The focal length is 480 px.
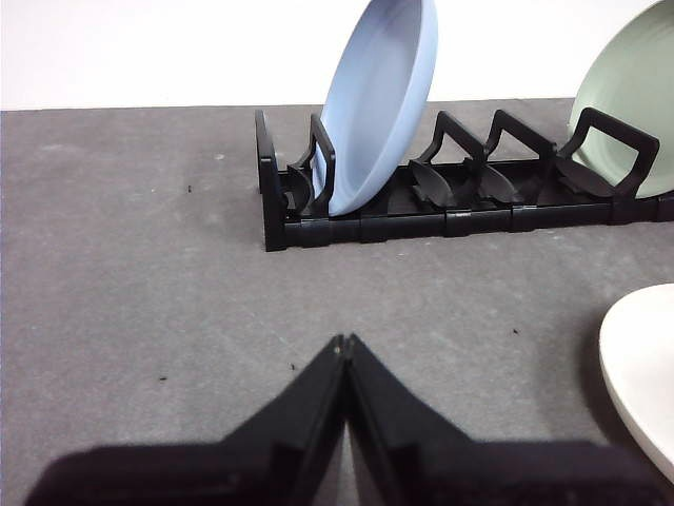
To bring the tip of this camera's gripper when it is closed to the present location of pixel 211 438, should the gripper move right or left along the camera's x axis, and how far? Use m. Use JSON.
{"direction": "left", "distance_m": 0.066}

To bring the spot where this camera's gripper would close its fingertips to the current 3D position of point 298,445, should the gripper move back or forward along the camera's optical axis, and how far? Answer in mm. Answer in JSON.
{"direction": "back", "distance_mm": 57}

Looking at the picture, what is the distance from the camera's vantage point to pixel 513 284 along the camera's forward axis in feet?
1.168

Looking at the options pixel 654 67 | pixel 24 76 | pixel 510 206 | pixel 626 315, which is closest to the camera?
pixel 626 315

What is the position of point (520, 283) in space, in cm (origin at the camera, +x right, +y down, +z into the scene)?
(13.1, 2.2, 35.8)

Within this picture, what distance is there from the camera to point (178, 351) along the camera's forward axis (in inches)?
11.22

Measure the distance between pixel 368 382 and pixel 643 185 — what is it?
1.432 feet

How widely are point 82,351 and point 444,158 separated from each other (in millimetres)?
405

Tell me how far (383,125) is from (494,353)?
200mm

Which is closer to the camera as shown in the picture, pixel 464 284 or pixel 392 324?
pixel 392 324

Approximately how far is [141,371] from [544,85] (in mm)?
761

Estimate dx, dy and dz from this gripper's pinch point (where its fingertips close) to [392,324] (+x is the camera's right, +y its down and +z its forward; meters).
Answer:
(0.031, 0.019, 0.181)

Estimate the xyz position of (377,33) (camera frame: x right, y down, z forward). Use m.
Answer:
(0.029, -0.196, 0.427)

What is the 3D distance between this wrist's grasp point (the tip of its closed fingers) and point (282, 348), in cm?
16.5

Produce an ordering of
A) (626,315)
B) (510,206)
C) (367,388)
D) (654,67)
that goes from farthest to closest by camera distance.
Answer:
(654,67), (510,206), (626,315), (367,388)

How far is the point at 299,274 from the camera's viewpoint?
35.4cm

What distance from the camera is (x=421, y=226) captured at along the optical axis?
1.318 ft

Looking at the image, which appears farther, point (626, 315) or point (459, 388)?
point (626, 315)

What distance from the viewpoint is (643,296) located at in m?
0.305

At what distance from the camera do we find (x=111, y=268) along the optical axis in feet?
1.150

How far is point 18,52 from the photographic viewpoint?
60.1cm

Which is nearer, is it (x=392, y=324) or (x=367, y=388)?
(x=367, y=388)

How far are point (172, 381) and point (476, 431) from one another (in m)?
0.166

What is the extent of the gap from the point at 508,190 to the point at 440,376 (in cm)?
22.3

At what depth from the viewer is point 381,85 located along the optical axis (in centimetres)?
41.5

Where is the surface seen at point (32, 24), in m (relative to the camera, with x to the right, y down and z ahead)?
(-0.386, -0.283, 0.589)

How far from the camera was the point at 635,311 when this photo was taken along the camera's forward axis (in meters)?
0.297
